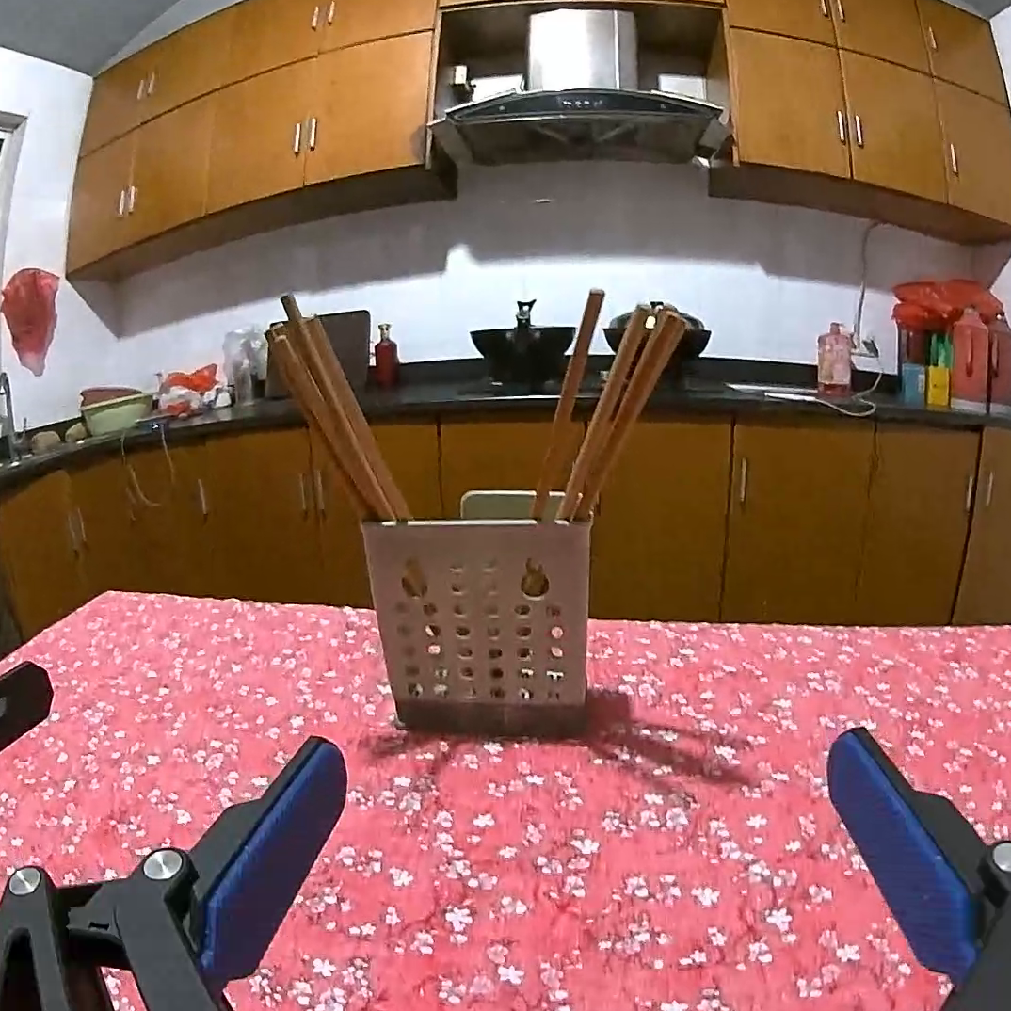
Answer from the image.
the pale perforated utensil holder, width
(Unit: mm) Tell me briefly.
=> Roughly 128 millimetres.
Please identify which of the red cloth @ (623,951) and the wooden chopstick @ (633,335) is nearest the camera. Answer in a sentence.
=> The nearer one is the red cloth.
